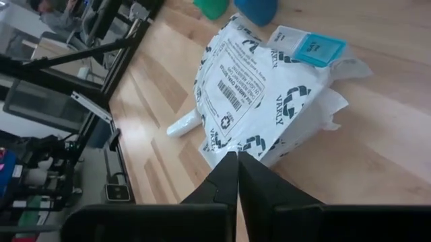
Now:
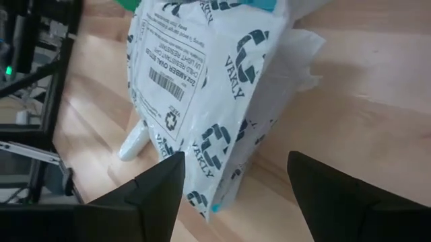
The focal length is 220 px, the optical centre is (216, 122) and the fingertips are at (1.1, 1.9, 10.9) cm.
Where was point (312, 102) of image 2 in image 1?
[333, 140]
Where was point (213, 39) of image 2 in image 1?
[273, 79]
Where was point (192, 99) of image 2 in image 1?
[246, 112]
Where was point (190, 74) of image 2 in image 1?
[250, 95]
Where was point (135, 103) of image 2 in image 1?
[197, 98]
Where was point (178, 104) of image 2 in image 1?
[234, 112]
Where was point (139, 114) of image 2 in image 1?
[200, 108]
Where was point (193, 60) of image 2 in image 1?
[255, 86]
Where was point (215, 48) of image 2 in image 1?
[272, 85]
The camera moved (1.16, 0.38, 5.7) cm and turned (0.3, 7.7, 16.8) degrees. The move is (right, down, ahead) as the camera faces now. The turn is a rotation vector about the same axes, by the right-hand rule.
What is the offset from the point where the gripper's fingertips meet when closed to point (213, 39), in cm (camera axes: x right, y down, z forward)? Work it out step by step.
Match in image 1: (273, 79)
Lens distortion: small
Corrected for the turn = (273, 79) rotated by (-0.3, -7.7, -16.8) degrees = (228, 71)
Parallax in y = 71 − 39 = 32 px
Pixels from centre = 71 − 122 = -51 px
Depth = (focal length × move down − pixels from centre × move ahead) / parallax = (220 × 0.38 − (-51) × 5.7) / 32 = (83.6 − (-290.7)) / 32 = 374.3 / 32 = 11.7 cm
Right of the camera = (x − centre x) × depth / focal length = (213 − 216) × 11.7 / 220 = -0.2 cm
Down from the camera = (y − centre y) × depth / focal length = (39 − 122) × 11.7 / 220 = -4.4 cm
Offset = (right, down, depth) − fingertips = (-0.2, -4.4, 11.7) − (1.1, 1.9, 10.9) = (-1.3, -6.3, 0.8) cm
Between the fingers? no
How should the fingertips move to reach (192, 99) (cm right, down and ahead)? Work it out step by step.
Match in image 1: (246, 112)
Lens distortion: small
Corrected for the turn = (246, 112) rotated by (-0.3, -7.7, -16.8) degrees = (213, 109)
Parallax in x = 213 − 192 = 21 px
Pixels from centre = 213 − 216 = -3 px
Depth = (focal length × move right − pixels from centre × move ahead) / parallax = (220 × 1.16 − (-3) × 5.7) / 21 = (255.2 − (-17.1)) / 21 = 272.3 / 21 = 13.0 cm
Right of the camera = (x − centre x) × depth / focal length = (192 − 216) × 13.0 / 220 = -1.4 cm
Down from the camera = (y − centre y) × depth / focal length = (99 − 122) × 13.0 / 220 = -1.4 cm
Offset = (right, down, depth) − fingertips = (-1.4, -1.4, 13.0) − (1.1, 1.9, 10.9) = (-2.5, -3.3, 2.1) cm
Between the fingers? no
